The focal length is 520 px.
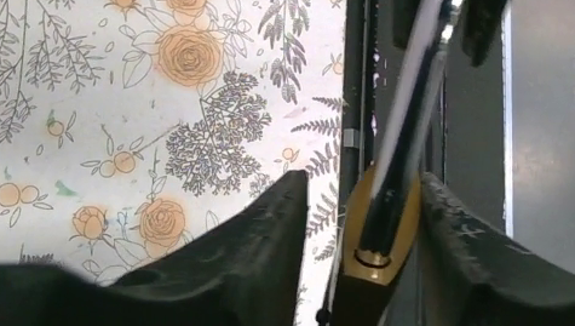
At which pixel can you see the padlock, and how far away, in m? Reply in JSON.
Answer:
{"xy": [374, 249], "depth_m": 0.099}

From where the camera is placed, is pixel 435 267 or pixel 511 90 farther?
pixel 511 90

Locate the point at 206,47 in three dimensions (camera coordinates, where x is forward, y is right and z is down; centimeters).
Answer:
(34.9, -5.2, -7.6)

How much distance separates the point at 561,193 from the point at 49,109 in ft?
1.279

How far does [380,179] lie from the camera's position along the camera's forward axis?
3.76 inches

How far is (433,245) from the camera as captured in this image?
0.341 feet

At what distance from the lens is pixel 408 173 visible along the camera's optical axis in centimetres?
9.4

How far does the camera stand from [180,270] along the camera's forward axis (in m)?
0.083

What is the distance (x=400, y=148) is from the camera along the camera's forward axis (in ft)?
0.303

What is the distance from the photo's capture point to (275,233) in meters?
0.101

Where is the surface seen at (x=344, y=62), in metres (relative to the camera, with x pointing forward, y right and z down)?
(0.376, 0.042, -0.074)

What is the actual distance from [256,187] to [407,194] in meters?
0.261

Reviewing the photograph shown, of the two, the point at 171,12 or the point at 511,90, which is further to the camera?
the point at 511,90

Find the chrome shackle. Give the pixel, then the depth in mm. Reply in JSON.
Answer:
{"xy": [420, 64], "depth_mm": 85}

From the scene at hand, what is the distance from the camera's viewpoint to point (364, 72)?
381mm

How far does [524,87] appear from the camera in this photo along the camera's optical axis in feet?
1.377

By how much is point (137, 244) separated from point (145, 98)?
88 millimetres

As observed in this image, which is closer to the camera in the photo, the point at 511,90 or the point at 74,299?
the point at 74,299

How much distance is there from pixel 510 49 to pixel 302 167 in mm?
213
